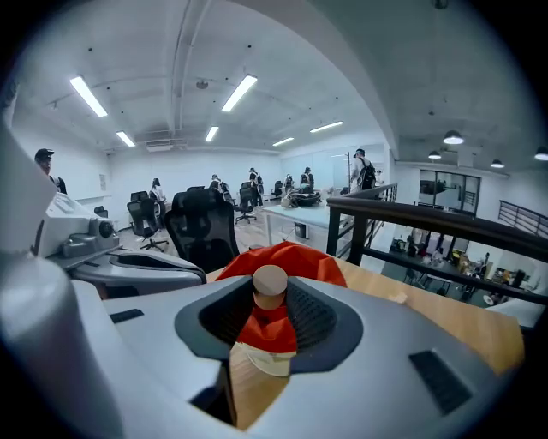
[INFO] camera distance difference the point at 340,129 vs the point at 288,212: 2.45m
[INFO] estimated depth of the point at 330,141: 4.47m
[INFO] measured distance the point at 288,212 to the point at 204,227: 0.92m
